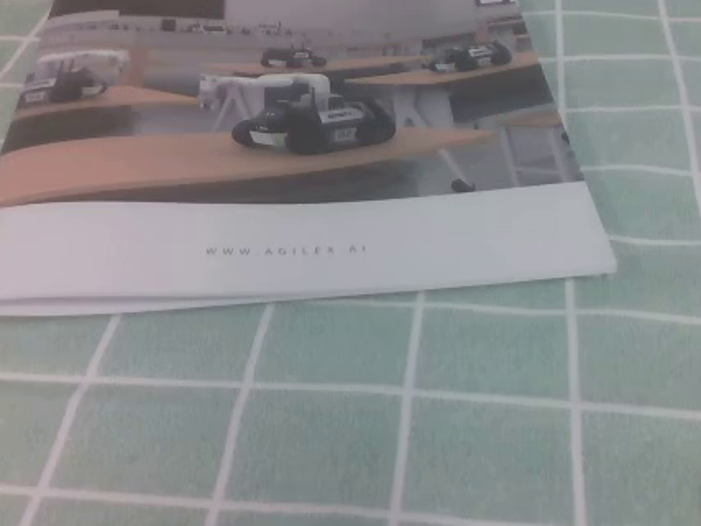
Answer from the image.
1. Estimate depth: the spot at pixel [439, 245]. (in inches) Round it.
Close to 13 inches.
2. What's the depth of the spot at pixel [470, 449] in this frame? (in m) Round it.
About 0.27 metres from the camera.
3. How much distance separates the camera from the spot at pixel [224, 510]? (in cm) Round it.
The depth is 26 centimetres.
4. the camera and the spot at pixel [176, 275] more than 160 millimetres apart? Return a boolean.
true
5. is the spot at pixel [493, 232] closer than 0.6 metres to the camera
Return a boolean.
true
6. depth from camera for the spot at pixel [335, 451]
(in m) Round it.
That's 0.28 metres.
